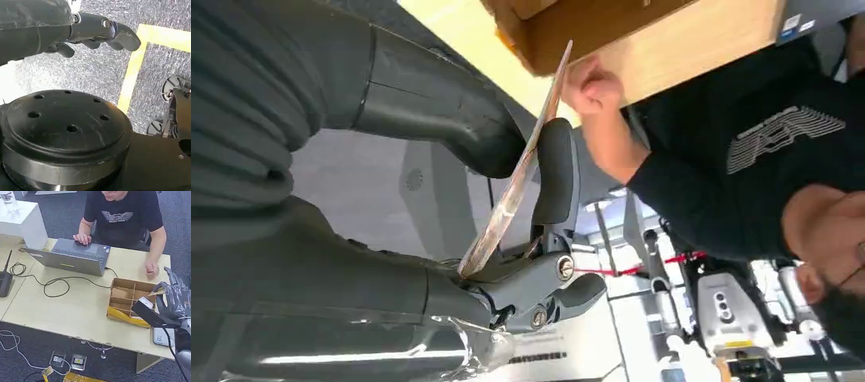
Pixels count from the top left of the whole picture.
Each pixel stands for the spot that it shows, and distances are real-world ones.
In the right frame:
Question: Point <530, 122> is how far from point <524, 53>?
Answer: roughly 1.96 m

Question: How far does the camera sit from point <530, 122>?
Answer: roughly 2.22 m

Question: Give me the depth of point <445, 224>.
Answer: roughly 1.29 m

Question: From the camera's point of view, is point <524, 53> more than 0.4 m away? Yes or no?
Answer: no

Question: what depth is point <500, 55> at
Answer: roughly 0.46 m

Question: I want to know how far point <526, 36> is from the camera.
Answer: roughly 0.30 m

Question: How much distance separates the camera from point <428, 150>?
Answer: roughly 1.37 m

